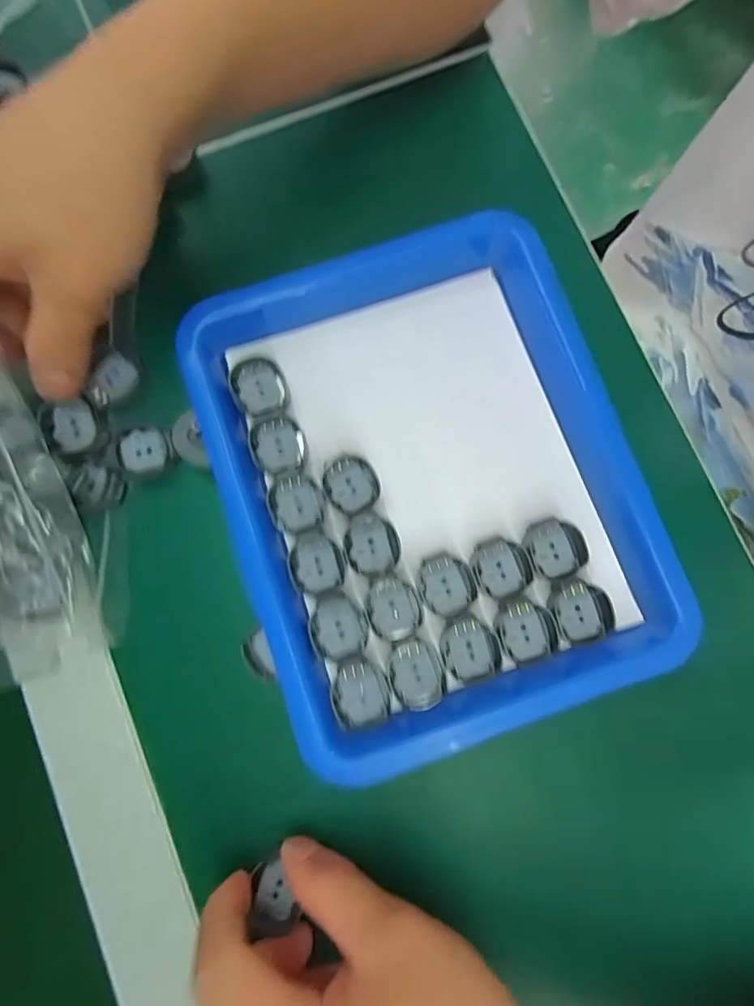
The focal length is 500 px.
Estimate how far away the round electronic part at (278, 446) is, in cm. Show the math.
Edge pixels: (270, 418), (285, 473)
Actual span ≈ 2.6 cm
Apparent span = √((285 − 270)² + (473 − 418)²) = 57 px
Depth = focal length × actual span ÷ apparent span = 500 × 2.6 ÷ 57 = 22.8 cm
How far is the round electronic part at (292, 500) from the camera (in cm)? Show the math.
Edge pixels: (296, 474), (296, 535)
Actual span ≈ 2.8 cm
Apparent span = 535 − 474 = 61 px
Depth = focal length × actual span ÷ apparent span = 500 × 2.8 ÷ 61 = 23.0 cm
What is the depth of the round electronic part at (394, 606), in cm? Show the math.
Edge pixels: (393, 576), (393, 644)
Actual span ≈ 3.0 cm
Apparent span = 644 − 576 = 68 px
Depth = focal length × actual span ÷ apparent span = 500 × 3.0 ÷ 68 = 22.1 cm
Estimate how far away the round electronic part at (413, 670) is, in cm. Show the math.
Edge pixels: (416, 638), (416, 711)
Actual span ≈ 3.2 cm
Apparent span = 711 − 638 = 73 px
Depth = focal length × actual span ÷ apparent span = 500 × 3.2 ÷ 73 = 21.9 cm
